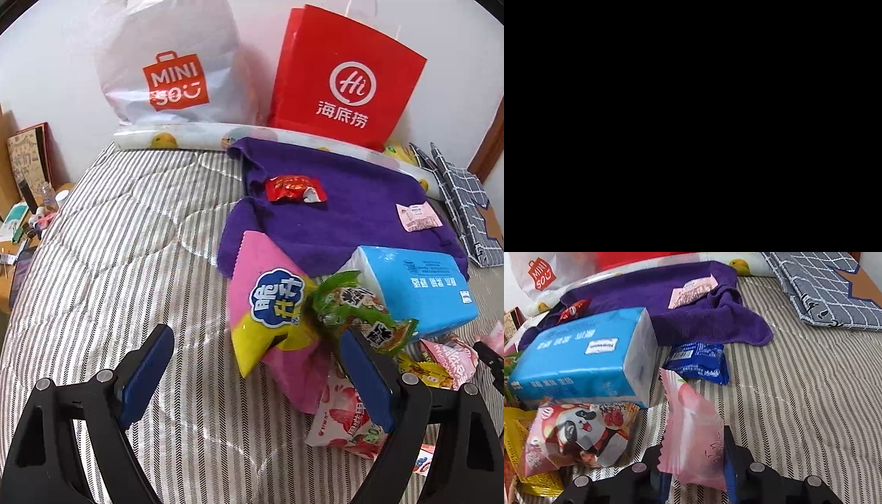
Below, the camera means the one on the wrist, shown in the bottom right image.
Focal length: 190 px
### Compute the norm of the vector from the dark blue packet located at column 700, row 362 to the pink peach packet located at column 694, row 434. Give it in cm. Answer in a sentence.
I get 9.0 cm.

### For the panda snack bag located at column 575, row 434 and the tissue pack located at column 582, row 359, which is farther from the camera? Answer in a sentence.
The tissue pack is deeper.

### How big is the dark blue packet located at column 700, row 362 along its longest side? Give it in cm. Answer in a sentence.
That's around 5.9 cm.

